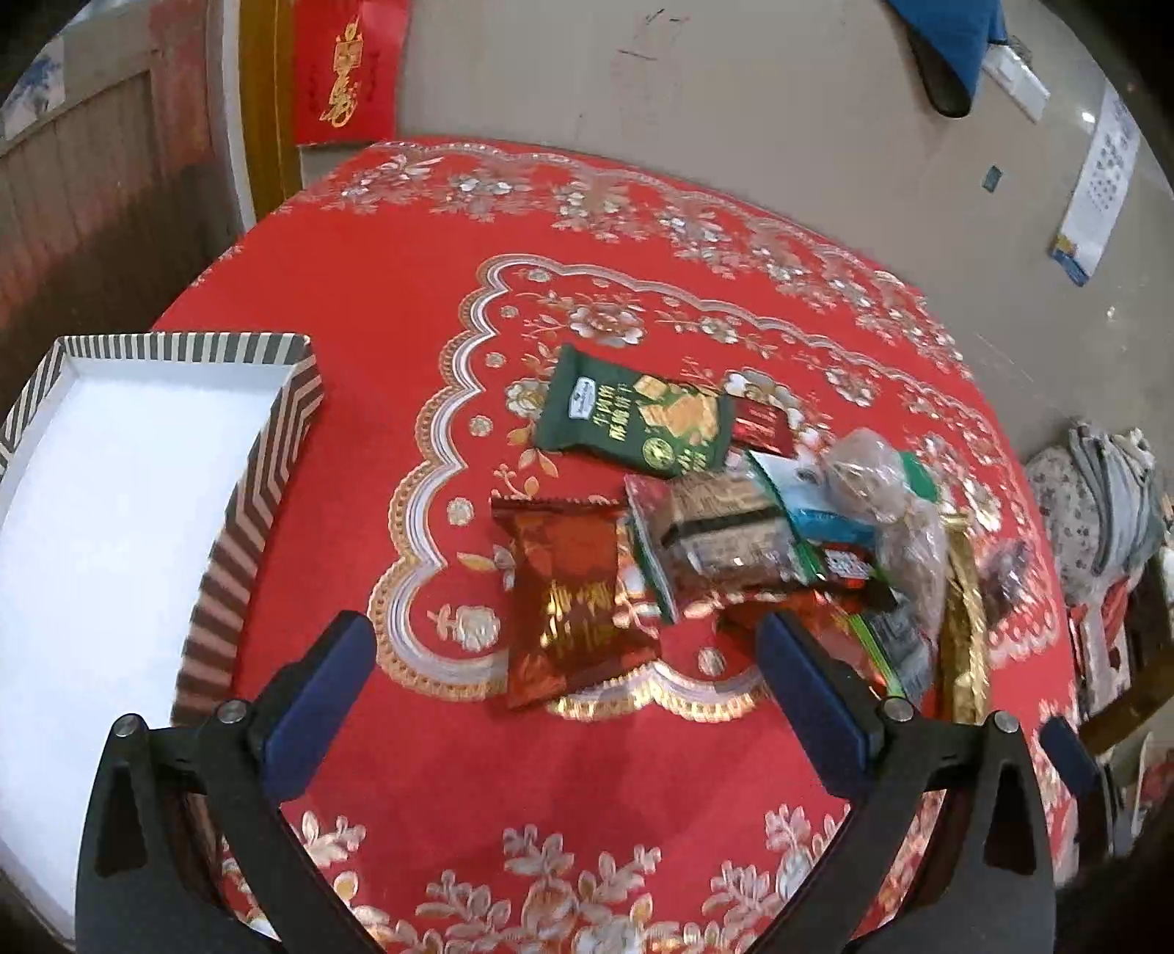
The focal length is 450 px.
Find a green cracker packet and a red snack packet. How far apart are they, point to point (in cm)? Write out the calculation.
Green cracker packet: pixel (646, 422), depth ≈ 20.6 cm
Red snack packet: pixel (569, 641), depth ≈ 13.4 cm
Difference in the image plane ≈ 8.5 cm
Depth difference = 20.6 − 13.4 = 7.2 cm
Straight-line distance = √(difference in the image plane² + depth difference²) = √(8.5² + 7.2²) = 11.1 cm
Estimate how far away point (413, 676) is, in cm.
14.2
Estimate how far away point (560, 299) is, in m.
0.270
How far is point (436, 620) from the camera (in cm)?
15.4
